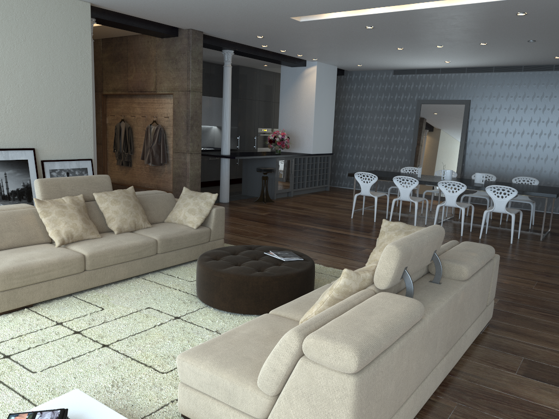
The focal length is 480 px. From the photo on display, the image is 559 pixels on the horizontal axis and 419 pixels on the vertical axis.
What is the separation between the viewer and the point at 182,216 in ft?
17.7

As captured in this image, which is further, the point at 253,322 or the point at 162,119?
the point at 162,119

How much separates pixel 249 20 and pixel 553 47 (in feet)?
16.4

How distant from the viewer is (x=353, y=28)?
7139mm

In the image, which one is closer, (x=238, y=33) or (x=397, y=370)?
(x=397, y=370)

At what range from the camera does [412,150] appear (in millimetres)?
11483

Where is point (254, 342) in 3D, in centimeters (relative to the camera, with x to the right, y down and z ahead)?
(-13, 70, 257)

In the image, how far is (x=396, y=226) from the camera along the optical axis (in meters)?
4.21

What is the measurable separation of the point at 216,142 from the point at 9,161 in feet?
24.4

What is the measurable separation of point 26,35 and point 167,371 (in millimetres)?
4650

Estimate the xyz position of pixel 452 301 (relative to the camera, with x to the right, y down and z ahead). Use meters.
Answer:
(1.02, 0.54, 2.85)

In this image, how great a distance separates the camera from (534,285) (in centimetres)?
509

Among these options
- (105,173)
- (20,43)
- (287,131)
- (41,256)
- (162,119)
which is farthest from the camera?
(287,131)

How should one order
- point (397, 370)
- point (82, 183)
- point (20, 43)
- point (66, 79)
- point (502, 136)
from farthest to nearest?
point (502, 136) > point (66, 79) > point (20, 43) > point (82, 183) > point (397, 370)

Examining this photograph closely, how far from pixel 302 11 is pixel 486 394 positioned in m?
5.04

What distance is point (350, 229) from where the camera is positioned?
747cm

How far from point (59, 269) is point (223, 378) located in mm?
2340

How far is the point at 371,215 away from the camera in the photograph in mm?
8864

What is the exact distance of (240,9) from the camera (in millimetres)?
6264

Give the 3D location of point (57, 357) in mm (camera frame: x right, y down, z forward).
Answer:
(-1407, 936, 3069)

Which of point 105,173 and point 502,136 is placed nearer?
point 105,173

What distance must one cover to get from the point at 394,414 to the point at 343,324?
582 mm

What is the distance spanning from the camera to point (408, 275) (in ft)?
8.66
